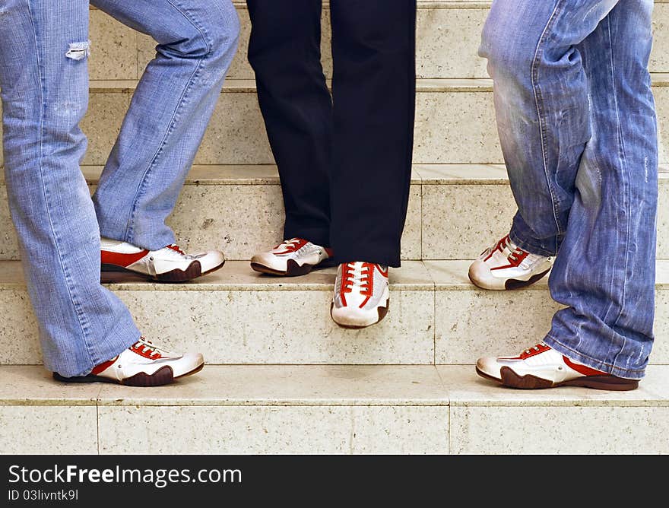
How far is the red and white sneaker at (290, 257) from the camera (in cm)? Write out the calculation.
Edges: (250, 267), (328, 250)
Real size parallel to the image plane ≈ 15.1 cm
Size in pixels = √((328 − 250)² + (267 − 250)²) = 80 px
Focal length ≈ 2280 px
Distance = focal length × real size ÷ size in pixels = 2280 × 15.1 ÷ 80 = 430.4 cm
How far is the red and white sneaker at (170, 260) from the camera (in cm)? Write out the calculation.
Edges: (100, 256), (222, 266)
Real size parallel to the image plane ≈ 22.7 cm
Size in pixels = √((222 − 100)² + (266 − 256)²) = 122 px
Distance = focal length × real size ÷ size in pixels = 2280 × 22.7 ÷ 122 = 424.2 cm
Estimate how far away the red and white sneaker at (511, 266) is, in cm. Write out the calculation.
Edges: (469, 266), (553, 265)
Real size parallel to the image plane ≈ 15.5 cm
Size in pixels = √((553 − 469)² + (266 − 265)²) = 84 px
Distance = focal length × real size ÷ size in pixels = 2280 × 15.5 ÷ 84 = 420.7 cm
